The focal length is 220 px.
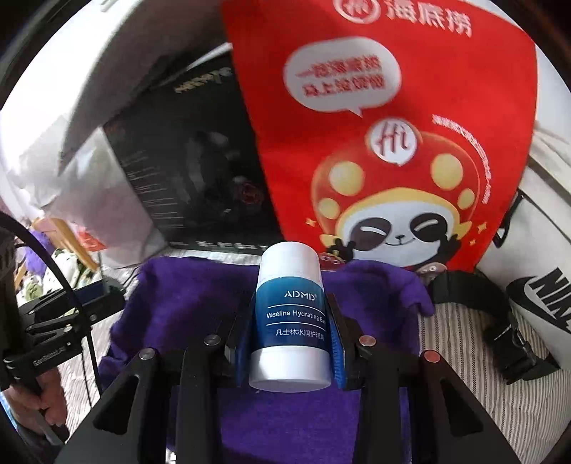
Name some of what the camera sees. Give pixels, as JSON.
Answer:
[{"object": "white Nike bag", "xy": [535, 286]}]

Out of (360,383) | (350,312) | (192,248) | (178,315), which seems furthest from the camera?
(192,248)

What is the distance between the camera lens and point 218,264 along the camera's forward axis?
0.793 feet

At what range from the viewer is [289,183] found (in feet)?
0.577

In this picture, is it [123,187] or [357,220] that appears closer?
[357,220]

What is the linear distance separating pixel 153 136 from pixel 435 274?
1.107 feet

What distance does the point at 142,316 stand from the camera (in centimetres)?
23.3

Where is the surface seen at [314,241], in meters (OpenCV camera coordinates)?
(0.024, -0.001, 0.212)

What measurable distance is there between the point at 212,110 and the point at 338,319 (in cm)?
17.8

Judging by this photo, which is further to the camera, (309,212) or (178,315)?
(178,315)

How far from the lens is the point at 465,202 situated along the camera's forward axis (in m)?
0.136

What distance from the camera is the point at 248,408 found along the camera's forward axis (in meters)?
0.158

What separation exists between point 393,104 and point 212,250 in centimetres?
28.5

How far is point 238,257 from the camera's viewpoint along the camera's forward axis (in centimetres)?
29.1

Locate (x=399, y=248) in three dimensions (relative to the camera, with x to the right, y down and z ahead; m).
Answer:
(0.103, 0.006, 0.189)

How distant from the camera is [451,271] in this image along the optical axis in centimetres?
18.9

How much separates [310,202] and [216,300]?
15.8cm

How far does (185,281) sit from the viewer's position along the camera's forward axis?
25.7 cm
